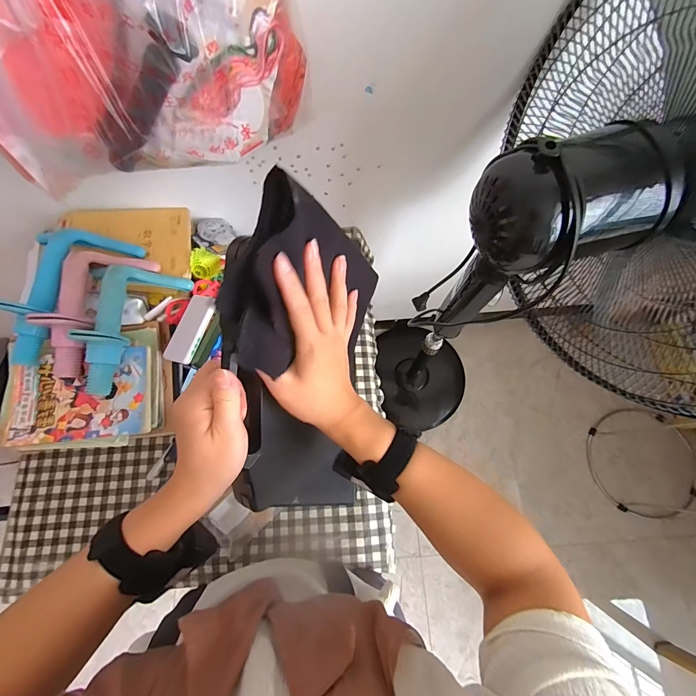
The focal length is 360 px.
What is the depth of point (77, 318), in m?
0.546
